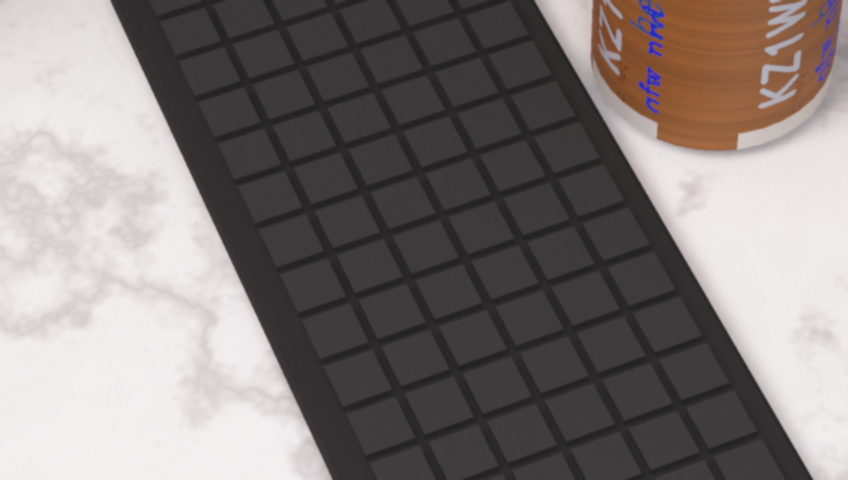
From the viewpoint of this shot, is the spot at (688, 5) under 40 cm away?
No.
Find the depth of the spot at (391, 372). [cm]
Approximately 89.9 cm.
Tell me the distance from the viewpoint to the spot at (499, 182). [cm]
Approximately 93.8 cm.
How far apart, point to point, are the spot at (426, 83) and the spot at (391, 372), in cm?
Approximately 11.3 cm.
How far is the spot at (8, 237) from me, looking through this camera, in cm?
Approximately 95.1 cm.
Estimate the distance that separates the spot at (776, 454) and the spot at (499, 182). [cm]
Approximately 13.1 cm.
